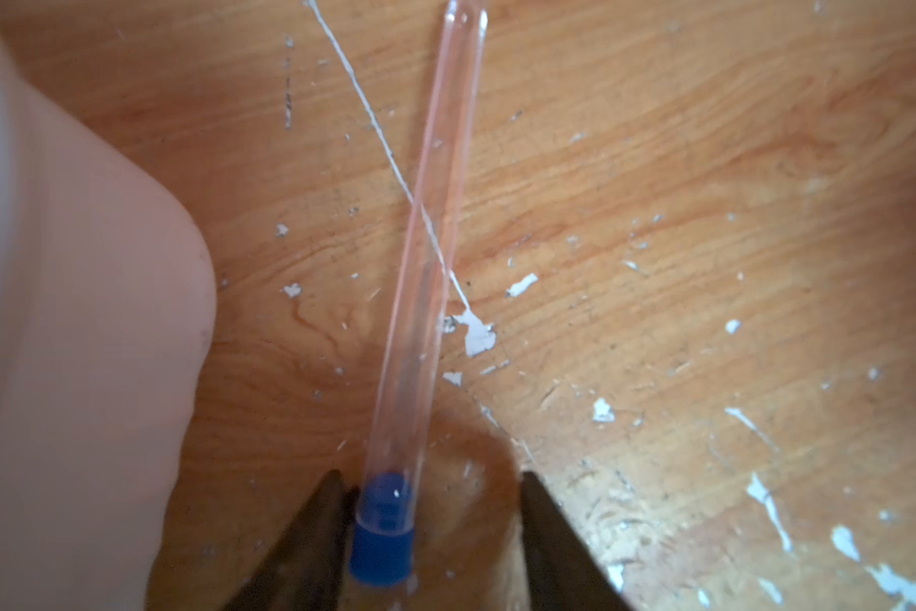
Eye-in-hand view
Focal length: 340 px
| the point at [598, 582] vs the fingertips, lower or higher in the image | Lower. |
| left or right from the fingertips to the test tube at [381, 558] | Left. |
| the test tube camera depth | 88 millimeters. |
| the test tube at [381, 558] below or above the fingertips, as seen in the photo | Below. |
